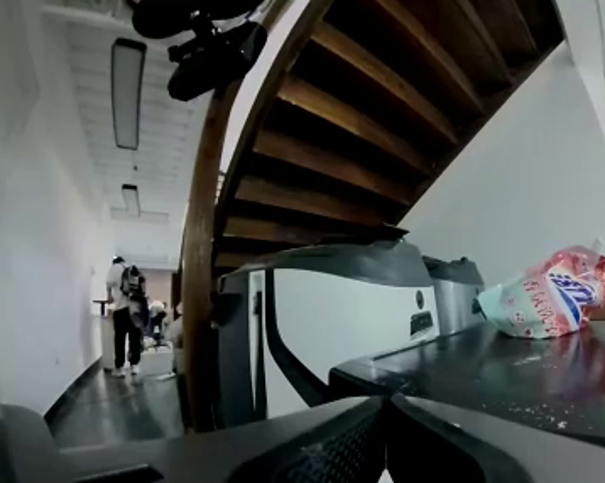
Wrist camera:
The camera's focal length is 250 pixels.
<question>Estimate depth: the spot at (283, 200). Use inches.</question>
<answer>The depth is 64.9 in.</answer>
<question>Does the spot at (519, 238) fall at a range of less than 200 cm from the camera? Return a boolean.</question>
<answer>true</answer>
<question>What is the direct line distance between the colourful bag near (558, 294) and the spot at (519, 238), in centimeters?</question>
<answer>Estimated: 129.8 cm.</answer>
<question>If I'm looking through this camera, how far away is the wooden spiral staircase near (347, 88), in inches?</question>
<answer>Around 49.7 in.</answer>
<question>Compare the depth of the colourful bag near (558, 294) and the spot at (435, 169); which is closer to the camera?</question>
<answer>It looks like the colourful bag near (558, 294) is nearer.</answer>
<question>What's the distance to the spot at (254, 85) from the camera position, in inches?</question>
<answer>Approximately 57.7 in.</answer>
